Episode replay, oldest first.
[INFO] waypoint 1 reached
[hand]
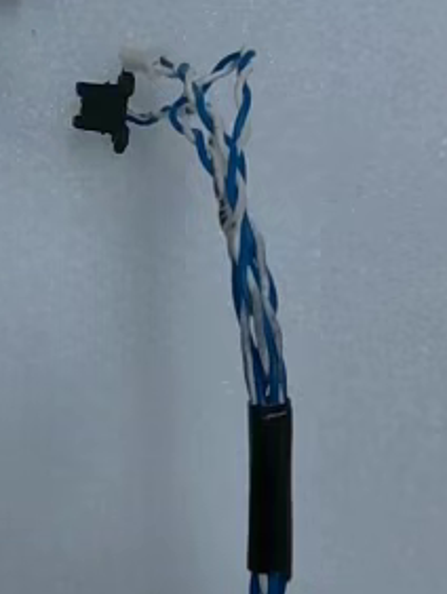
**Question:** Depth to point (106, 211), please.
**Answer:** The estimated depth of point (106, 211) from the camera is 0.163 m.

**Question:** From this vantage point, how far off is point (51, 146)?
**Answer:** Point (51, 146) appears at a camera distance of 0.159 m.

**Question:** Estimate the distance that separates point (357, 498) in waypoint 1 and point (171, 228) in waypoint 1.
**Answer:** Point (357, 498) in waypoint 1 and point (171, 228) in waypoint 1 sit about 0.072 m from each other.

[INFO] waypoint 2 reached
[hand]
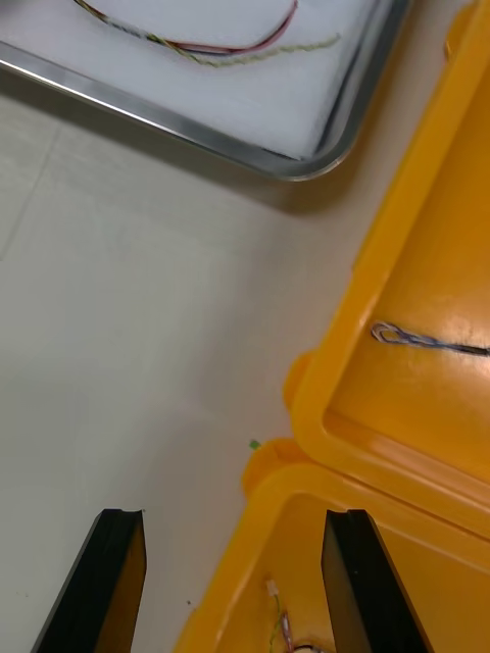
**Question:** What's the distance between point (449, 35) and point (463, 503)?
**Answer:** A string stretched from point (449, 35) to point (463, 503) would measure 0.283 m.

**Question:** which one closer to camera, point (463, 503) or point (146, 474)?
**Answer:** Between point (463, 503) and point (146, 474), the one closer to the camera is point (463, 503).

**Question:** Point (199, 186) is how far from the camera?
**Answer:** The depth of point (199, 186) is 0.250 m.

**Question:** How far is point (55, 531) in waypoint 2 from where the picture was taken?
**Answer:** From where the picture was taken, point (55, 531) in waypoint 2 is about 0.247 m away.

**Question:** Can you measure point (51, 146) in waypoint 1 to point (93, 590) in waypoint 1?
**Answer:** A string stretched from point (51, 146) in waypoint 1 to point (93, 590) in waypoint 1 would measure 0.093 m.

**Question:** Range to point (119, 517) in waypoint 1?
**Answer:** Point (119, 517) in waypoint 1 has a depth from the camera of 0.178 m.

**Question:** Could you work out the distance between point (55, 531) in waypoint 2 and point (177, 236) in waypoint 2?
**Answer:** distance from point (55, 531) in waypoint 2 to point (177, 236) in waypoint 2 is roughly 0.198 m

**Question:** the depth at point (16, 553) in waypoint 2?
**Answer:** The z-distance from the camera to point (16, 553) in waypoint 2 is 0.248 m.

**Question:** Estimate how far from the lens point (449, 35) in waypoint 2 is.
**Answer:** The z-distance from the camera to point (449, 35) in waypoint 2 is 0.257 m.

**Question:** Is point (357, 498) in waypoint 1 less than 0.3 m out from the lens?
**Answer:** Yes.

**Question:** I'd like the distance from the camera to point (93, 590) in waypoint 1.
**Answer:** The distance from the camera to point (93, 590) in waypoint 1 is 0.181 m.

